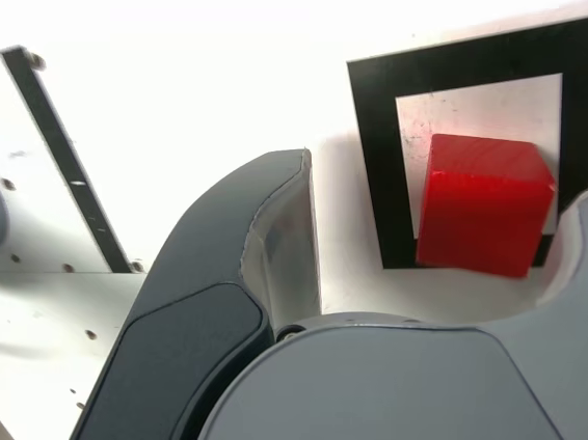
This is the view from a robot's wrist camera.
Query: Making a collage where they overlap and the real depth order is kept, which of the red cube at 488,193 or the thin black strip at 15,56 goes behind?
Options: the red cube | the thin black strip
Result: the thin black strip
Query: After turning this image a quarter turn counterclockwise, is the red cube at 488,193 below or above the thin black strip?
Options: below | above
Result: above
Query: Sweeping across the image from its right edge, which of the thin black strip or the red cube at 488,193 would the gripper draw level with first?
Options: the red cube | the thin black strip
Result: the red cube
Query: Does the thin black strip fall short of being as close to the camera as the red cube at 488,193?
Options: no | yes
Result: yes
